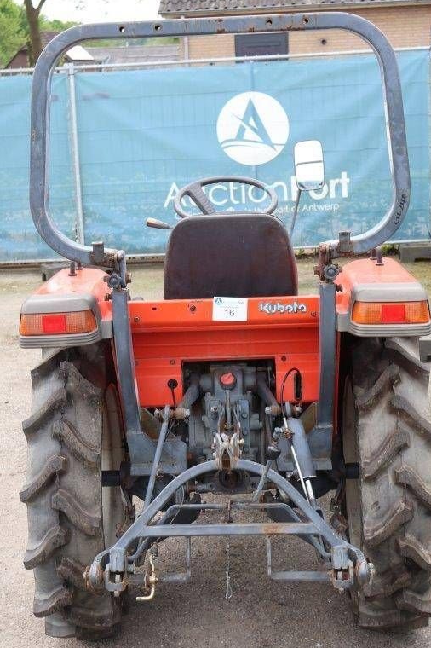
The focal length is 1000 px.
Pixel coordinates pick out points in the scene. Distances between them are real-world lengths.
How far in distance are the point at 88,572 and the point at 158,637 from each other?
29.2 inches

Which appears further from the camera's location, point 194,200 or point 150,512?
point 194,200

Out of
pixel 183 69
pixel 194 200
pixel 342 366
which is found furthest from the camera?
pixel 183 69

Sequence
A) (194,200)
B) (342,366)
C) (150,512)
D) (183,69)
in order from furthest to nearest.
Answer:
(183,69), (194,200), (342,366), (150,512)

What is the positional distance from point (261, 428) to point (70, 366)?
0.78 metres

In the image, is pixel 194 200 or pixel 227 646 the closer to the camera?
pixel 227 646

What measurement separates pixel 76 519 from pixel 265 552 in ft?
4.23

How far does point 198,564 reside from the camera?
4312mm

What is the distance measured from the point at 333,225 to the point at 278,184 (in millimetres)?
772

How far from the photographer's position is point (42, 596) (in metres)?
3.41

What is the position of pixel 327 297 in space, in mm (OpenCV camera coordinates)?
(382, -92, 3420)

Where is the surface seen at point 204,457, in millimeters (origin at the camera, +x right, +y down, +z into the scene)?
(-41, 514, 3863)

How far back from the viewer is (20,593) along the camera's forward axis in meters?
4.20

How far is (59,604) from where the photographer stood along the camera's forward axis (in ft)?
11.1

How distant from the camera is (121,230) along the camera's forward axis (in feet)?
37.8

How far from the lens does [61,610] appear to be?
341 centimetres

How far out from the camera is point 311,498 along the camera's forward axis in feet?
11.0

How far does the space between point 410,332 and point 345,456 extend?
72 centimetres

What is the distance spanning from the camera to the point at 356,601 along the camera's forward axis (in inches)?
142

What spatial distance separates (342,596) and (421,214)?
805 centimetres

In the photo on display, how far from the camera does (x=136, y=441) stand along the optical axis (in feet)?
12.2

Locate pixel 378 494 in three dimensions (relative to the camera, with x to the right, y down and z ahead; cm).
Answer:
(55, 57, 336)

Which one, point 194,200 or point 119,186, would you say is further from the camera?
point 119,186
